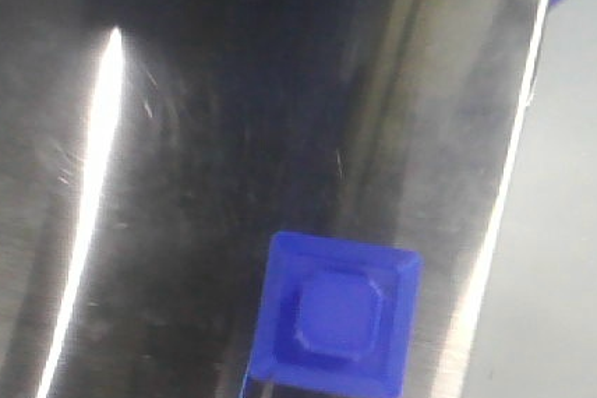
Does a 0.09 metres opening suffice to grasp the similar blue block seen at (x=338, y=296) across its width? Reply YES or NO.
YES
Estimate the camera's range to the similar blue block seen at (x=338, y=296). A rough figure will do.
0.19 metres
